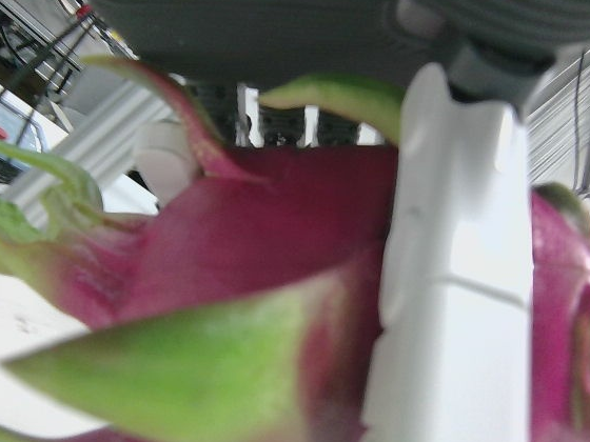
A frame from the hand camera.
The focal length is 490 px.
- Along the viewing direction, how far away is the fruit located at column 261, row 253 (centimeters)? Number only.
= 8.6
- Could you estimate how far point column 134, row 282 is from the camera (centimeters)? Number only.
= 9.7
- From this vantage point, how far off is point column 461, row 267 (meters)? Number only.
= 0.063
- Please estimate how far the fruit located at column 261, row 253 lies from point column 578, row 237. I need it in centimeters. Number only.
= 5.6
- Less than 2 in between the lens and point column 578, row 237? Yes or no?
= No.
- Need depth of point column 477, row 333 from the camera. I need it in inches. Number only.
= 2.4
